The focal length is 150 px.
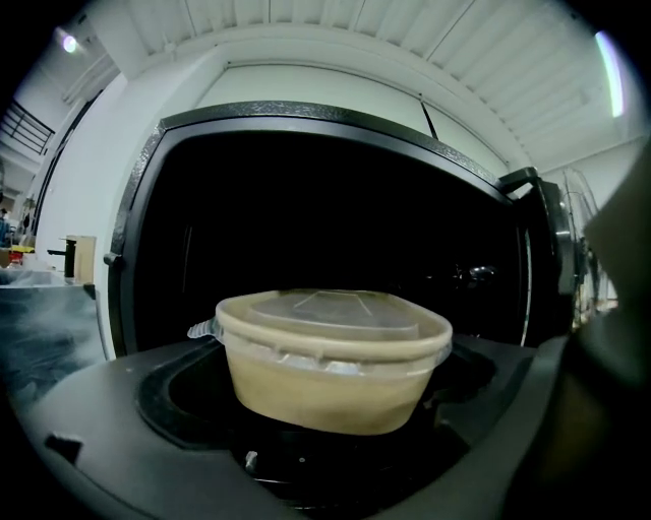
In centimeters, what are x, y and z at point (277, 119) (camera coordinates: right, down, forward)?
(-2.9, -8.2, 6.9)

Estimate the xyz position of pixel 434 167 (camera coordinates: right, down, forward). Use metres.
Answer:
(0.073, -0.062, 0.082)

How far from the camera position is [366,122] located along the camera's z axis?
0.076 m

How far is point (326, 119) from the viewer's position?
0.072m

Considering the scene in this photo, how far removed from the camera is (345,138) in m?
0.073

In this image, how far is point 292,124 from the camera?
0.070 meters

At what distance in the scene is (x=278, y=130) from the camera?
68 mm

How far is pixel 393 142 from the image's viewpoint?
0.254 ft

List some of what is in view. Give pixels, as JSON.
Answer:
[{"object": "tan lidded container", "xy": [334, 354]}]

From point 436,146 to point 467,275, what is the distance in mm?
143

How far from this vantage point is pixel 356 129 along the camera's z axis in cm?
7.5

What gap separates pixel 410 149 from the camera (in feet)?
0.260
